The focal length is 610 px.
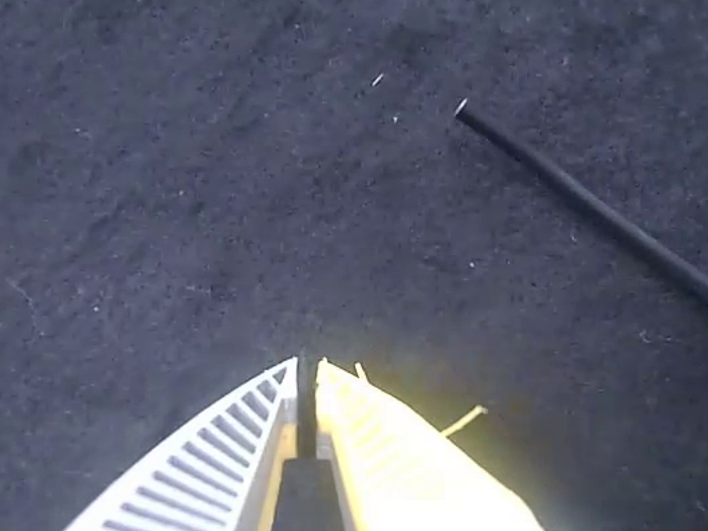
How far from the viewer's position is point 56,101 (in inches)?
5.68

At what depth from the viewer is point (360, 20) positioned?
137 mm

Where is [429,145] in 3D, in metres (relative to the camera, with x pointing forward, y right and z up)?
(0.132, 0.016, 0.026)

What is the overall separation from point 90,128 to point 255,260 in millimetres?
50

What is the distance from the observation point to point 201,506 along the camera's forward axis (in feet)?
0.273

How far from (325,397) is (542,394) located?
1.80 inches

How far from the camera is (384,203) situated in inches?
5.21

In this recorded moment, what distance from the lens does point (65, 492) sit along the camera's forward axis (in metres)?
0.134

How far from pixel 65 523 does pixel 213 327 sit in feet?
0.175

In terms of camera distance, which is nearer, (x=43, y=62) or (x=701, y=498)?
(x=701, y=498)

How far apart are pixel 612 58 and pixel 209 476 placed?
0.114 metres

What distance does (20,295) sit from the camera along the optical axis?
0.140m

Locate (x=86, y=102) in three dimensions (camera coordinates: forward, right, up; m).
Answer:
(0.143, -0.062, 0.037)

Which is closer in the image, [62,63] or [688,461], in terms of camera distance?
[688,461]

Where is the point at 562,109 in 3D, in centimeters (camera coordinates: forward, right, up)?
(13.0, 4.4, 3.3)

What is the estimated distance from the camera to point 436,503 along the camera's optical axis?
8.2 centimetres

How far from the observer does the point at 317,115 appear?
0.136m

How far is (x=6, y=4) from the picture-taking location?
14.8 cm

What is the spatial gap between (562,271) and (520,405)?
29mm

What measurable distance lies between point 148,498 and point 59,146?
9.2 cm
